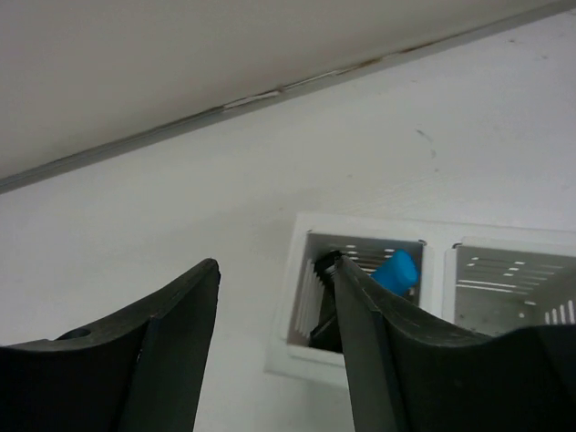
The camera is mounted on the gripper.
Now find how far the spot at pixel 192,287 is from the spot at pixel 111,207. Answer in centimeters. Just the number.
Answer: 41.9
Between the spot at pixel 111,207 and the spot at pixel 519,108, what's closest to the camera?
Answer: spot at pixel 519,108
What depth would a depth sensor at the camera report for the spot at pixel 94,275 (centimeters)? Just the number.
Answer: 42.9
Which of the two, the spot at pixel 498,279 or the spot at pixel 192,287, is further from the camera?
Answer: spot at pixel 498,279
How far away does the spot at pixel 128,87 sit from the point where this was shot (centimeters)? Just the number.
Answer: 48.0
